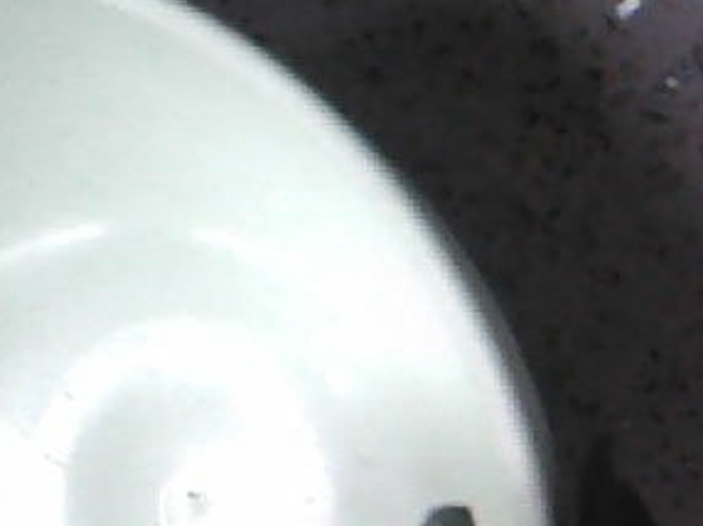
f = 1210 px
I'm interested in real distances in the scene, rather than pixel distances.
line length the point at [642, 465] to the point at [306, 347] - 47mm
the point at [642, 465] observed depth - 156mm
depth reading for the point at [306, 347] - 158mm
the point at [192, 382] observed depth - 168mm
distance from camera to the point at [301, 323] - 158mm
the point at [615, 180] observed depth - 156mm
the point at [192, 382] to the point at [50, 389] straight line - 20mm
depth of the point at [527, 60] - 161mm
